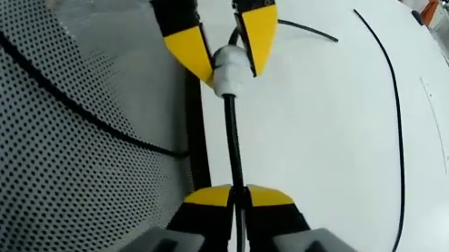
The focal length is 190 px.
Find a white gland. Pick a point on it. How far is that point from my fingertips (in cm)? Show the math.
Where the fingertips would meet: at (247, 189), depth ≈ 12.5 cm
White gland: at (230, 70), depth ≈ 10.6 cm
Ahead = object depth − fingertip depth = 10.6 − 12.5 = -1.9 cm
Right of the fingertips ≈ -1.0 cm
Down from the fingertips ≈ -7.9 cm
Total distance = √(ahead² + right² + down²) = √((-1.9)² + (-1.0)² + (-7.9)²) = 8.2 cm
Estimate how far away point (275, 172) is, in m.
0.199
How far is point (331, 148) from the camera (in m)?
0.224
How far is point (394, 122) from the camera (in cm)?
26.6
